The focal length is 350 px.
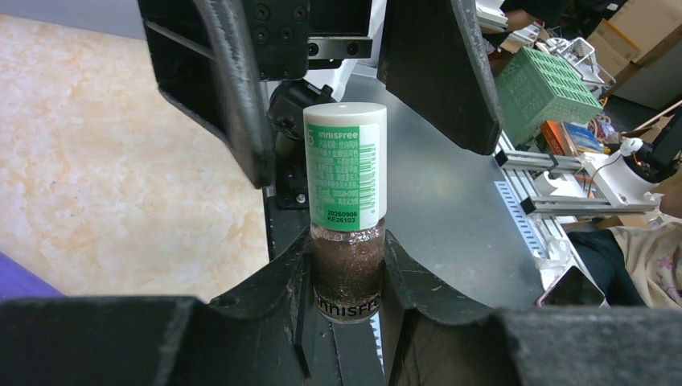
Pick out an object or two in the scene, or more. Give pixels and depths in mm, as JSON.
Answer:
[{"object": "bottle", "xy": [345, 169], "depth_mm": 93}]

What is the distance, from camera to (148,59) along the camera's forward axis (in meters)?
0.578

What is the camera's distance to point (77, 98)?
0.487 m

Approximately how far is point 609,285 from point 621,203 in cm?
18.8

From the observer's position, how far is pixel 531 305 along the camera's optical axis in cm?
56.0

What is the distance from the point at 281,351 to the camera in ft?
0.208

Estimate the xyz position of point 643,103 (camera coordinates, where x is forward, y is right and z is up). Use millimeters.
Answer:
(3839, 3322, 1005)

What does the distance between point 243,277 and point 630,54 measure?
4.451 metres

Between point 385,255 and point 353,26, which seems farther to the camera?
point 353,26

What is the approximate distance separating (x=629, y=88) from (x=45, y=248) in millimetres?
4843

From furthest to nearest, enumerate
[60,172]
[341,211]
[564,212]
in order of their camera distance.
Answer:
[564,212], [60,172], [341,211]

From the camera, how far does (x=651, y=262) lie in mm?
840

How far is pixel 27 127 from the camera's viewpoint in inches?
17.20

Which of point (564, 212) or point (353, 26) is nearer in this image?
point (353, 26)

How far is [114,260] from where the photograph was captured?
38.4 centimetres

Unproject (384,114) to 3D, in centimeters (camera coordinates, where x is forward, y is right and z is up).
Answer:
(9.4, 1.0, 2.1)

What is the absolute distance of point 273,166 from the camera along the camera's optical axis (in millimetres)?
83

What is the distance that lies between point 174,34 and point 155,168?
0.409m
